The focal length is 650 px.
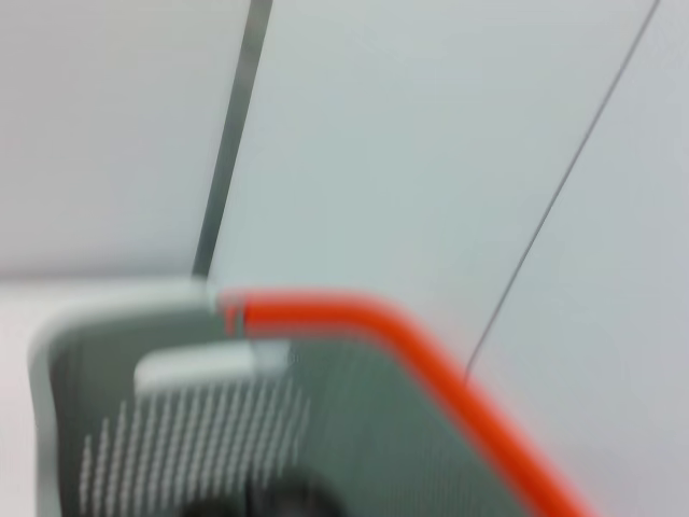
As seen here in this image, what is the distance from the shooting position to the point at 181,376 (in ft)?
1.448

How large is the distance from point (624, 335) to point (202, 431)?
0.962ft

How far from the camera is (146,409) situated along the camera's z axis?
436 millimetres

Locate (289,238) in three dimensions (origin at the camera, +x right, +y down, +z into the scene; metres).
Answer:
(-0.063, -0.023, 0.661)

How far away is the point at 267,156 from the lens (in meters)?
0.679

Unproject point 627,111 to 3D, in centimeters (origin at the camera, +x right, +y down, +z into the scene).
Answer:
(14.9, -8.1, 35.5)

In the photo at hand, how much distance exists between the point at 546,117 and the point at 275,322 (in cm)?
22.1

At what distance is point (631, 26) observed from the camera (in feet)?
1.153

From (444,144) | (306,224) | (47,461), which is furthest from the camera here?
(306,224)

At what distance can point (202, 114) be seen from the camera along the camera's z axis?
0.666 meters

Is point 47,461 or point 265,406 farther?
point 265,406

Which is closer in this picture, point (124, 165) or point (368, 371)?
point (368, 371)

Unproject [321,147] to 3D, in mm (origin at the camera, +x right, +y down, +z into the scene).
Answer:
(-27, -106, 600)

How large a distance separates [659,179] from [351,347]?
0.798 ft

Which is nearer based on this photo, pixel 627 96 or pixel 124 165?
pixel 627 96

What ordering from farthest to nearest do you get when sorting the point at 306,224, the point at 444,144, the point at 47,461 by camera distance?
1. the point at 306,224
2. the point at 444,144
3. the point at 47,461

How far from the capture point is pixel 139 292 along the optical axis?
72.2 centimetres

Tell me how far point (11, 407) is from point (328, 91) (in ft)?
1.245

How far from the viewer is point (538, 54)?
401mm

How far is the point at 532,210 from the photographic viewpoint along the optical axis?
1.347 ft

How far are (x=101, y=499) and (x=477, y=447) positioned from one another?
258 millimetres

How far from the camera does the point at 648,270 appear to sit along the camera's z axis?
34.8 centimetres

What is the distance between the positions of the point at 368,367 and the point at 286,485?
0.111m
